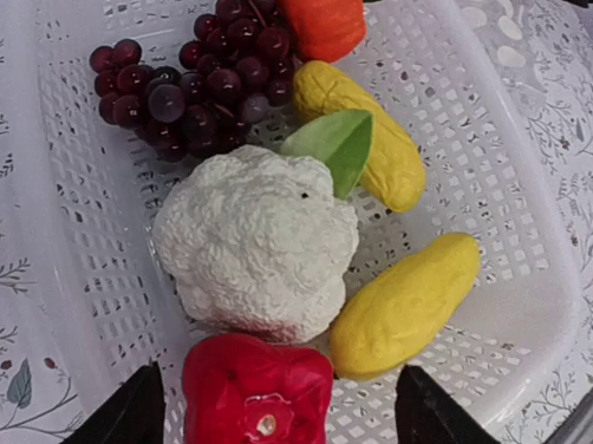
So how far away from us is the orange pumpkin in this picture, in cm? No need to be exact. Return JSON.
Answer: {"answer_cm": 24}
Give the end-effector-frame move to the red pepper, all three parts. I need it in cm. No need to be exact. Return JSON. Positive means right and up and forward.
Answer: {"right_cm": -1, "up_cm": -6, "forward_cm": 3}
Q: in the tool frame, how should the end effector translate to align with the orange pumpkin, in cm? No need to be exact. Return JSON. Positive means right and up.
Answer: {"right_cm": 2, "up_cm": 8}
